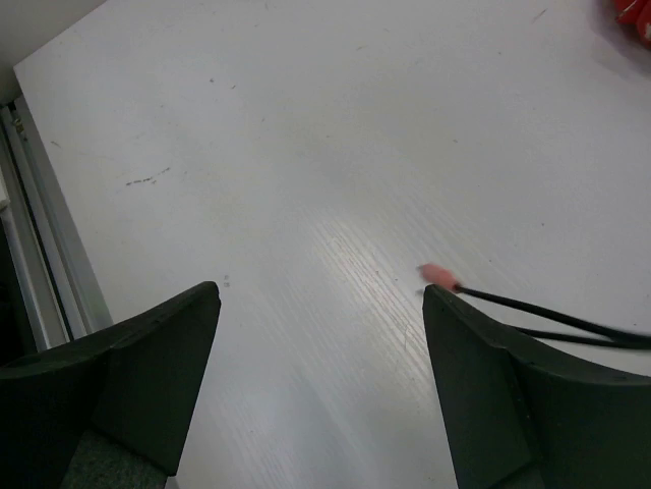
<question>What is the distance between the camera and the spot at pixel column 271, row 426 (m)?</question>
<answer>Somewhere near 0.223 m.</answer>
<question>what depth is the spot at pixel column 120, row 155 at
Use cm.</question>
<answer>Roughly 33.9 cm.</answer>
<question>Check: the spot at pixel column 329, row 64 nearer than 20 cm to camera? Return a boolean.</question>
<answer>false</answer>
